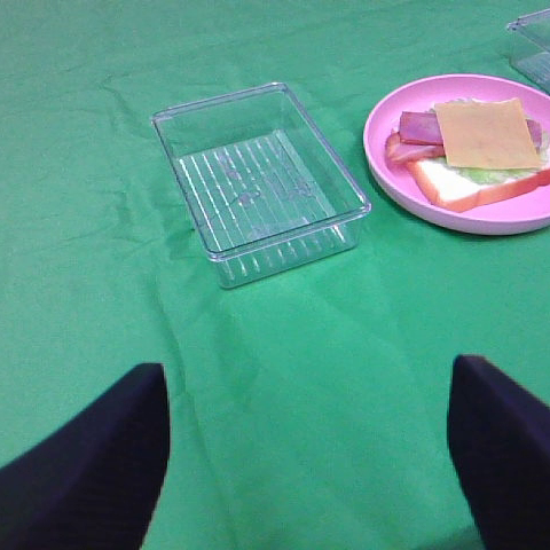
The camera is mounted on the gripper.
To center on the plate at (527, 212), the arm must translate right.
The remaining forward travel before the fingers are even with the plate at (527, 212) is 37 centimeters.
